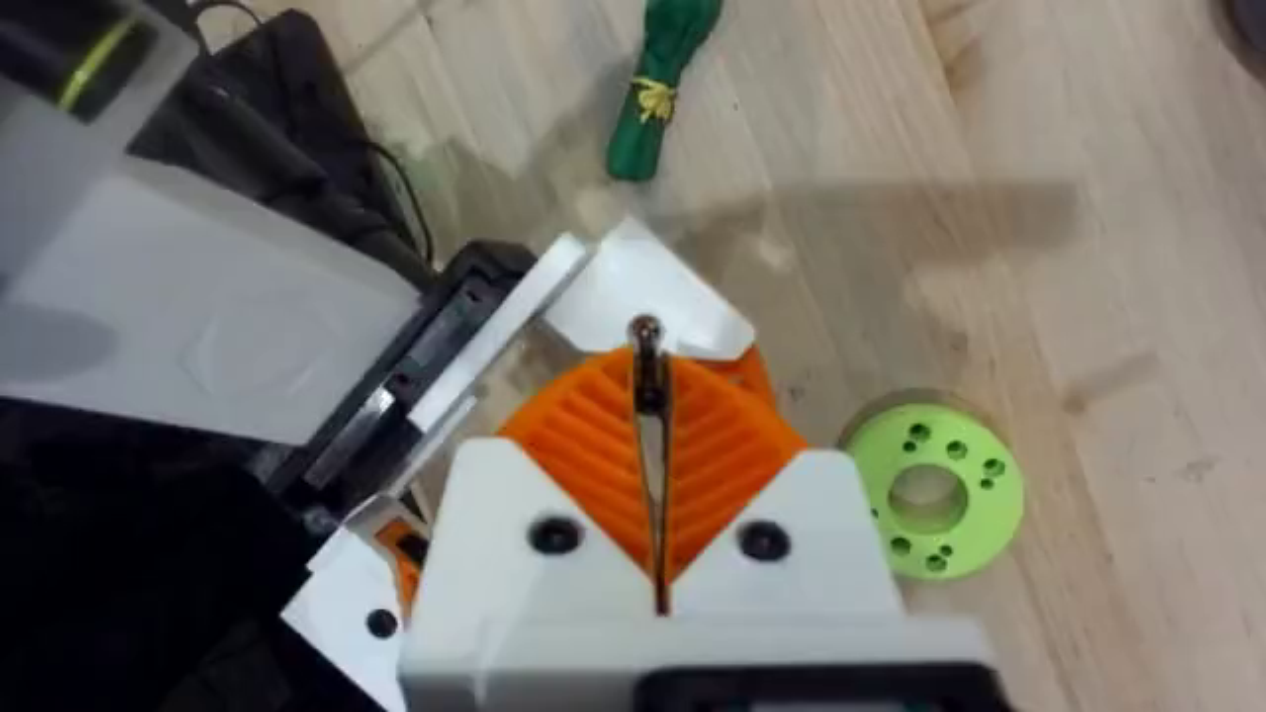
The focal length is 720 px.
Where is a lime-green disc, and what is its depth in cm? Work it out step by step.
Pixel: (938, 467)
Endpoints: (911, 404), (975, 570)
Apparent size = √((975 − 911)² + (570 − 404)²) = 178 px
Physical size ≈ 9.1 cm
Depth = focal length × physical size ÷ apparent size = 720 × 9.1 ÷ 178 = 36.8 cm
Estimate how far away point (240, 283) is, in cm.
16.6
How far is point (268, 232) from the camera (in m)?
0.167
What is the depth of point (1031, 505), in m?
0.369
